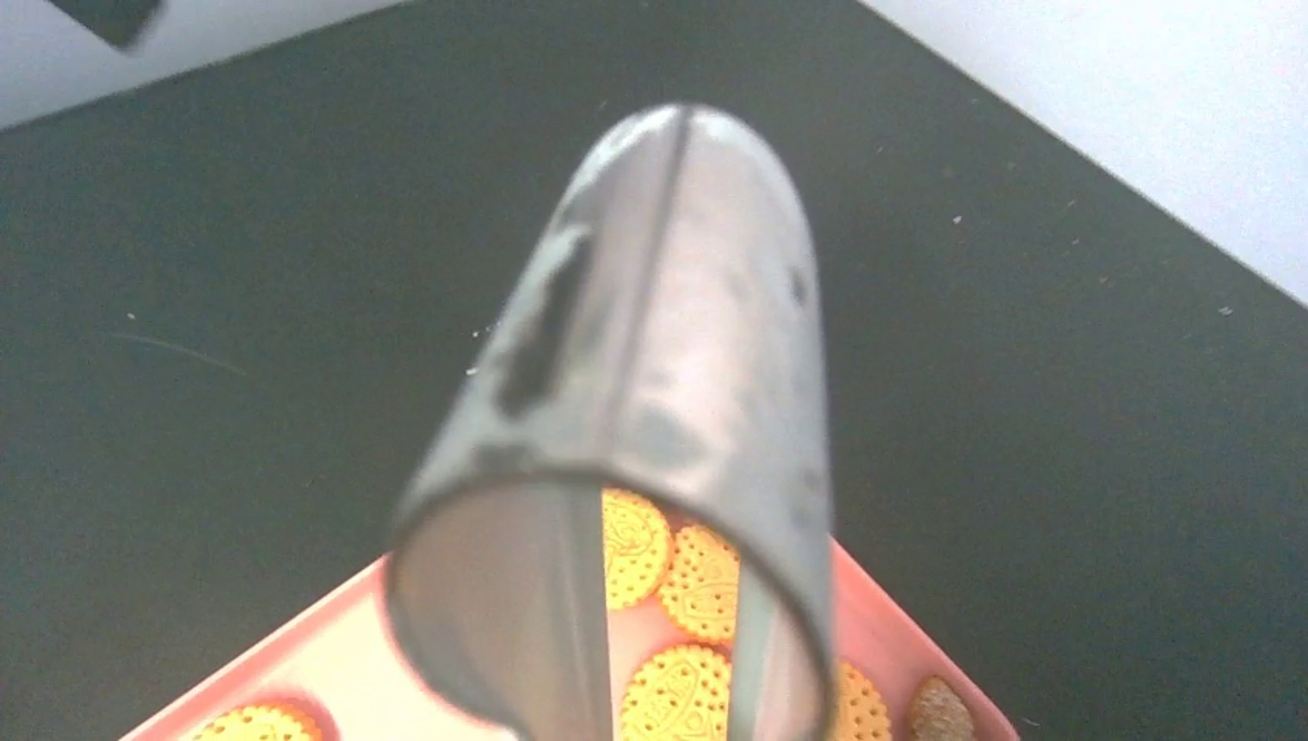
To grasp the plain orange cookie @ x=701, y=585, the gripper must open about 0.029 m.
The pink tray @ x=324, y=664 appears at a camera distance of 0.240 m.
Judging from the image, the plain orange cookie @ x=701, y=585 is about 0.041 m long.
